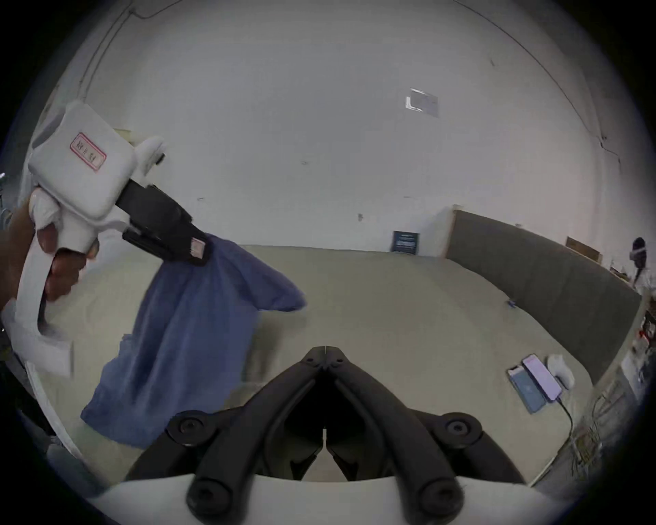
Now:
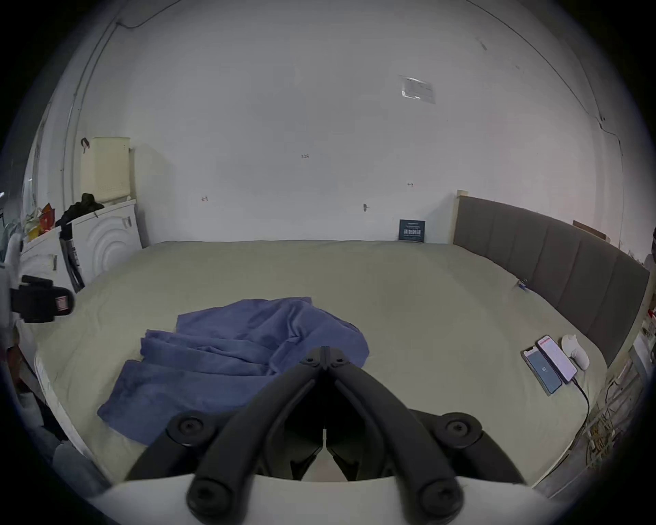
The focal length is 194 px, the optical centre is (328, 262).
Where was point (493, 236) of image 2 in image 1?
[486, 252]
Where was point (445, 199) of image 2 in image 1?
[440, 213]
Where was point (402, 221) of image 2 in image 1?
[395, 233]
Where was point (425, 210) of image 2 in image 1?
[420, 222]
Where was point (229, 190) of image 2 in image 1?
[226, 192]
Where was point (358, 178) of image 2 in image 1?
[355, 188]
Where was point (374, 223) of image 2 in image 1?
[369, 234]
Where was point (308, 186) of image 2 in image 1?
[305, 193]
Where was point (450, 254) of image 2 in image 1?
[442, 268]
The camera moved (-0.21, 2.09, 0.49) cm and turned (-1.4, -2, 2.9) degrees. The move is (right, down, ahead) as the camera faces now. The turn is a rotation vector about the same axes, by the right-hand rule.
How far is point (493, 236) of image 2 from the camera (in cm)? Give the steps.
In image 1: (486, 252)
Lens distortion: too large to triangulate
Estimated depth ~ 69.2 cm
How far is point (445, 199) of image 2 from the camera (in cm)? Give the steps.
In image 1: (440, 213)
Lens distortion: too large to triangulate
Estimated depth ~ 105.1 cm
